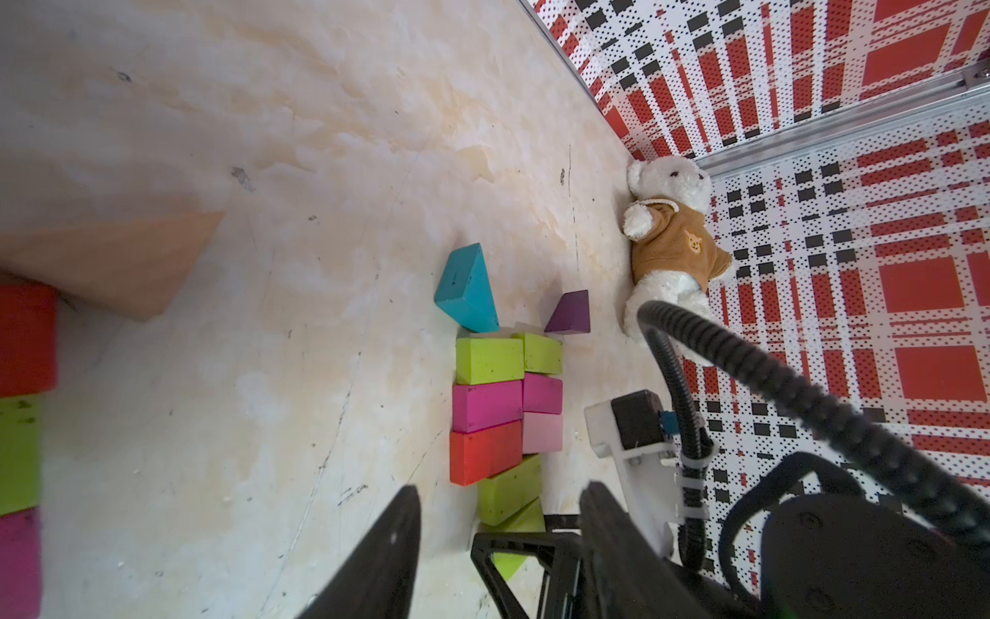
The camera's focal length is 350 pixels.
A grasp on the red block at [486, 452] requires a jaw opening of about 0.030 meters.
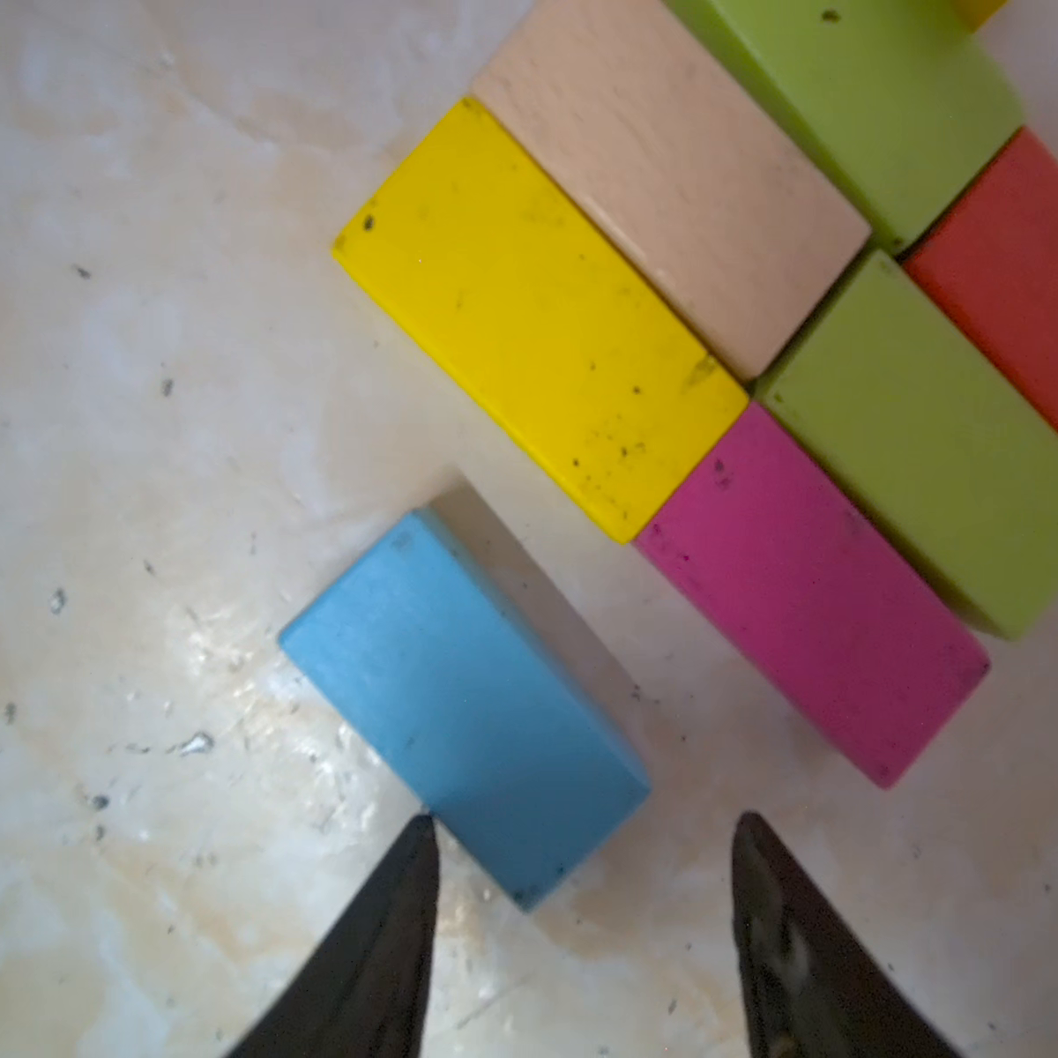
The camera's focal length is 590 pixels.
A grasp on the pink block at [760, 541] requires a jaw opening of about 0.028 meters.
